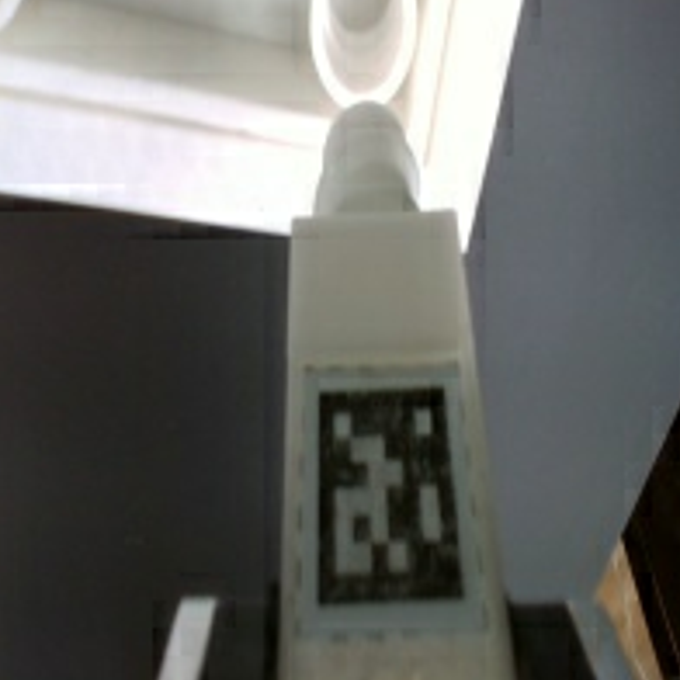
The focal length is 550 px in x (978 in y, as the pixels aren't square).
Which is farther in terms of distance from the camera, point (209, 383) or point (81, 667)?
point (81, 667)

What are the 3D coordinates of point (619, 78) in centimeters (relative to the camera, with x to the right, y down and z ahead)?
(11.0, -5.8, 21.5)

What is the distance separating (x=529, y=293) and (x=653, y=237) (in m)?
0.056

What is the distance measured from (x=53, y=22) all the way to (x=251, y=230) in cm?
8.2

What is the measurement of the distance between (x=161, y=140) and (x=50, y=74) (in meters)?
0.033

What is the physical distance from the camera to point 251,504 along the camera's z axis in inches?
11.75

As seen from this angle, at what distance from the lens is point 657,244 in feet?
0.815

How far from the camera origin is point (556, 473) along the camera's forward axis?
0.305 metres

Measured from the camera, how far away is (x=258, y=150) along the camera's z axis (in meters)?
0.184

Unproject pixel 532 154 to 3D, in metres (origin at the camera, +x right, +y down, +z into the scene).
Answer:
(0.080, -0.043, 0.225)

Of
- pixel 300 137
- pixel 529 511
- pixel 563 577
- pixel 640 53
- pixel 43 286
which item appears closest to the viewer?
pixel 300 137

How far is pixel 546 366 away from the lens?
27.3 centimetres

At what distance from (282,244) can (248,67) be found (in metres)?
0.056

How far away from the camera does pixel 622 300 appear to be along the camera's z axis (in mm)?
260

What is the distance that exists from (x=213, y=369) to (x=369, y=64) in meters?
0.119

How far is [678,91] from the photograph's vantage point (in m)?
0.219

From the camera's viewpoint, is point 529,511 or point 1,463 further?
point 529,511

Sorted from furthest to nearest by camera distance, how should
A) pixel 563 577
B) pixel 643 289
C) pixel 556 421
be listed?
pixel 563 577 → pixel 556 421 → pixel 643 289

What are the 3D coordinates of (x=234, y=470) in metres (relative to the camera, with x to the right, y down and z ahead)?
(-0.055, 0.038, 0.287)

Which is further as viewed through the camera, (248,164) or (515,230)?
(515,230)

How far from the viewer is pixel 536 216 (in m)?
0.238

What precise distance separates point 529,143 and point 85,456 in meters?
0.224

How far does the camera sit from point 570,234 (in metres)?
0.243
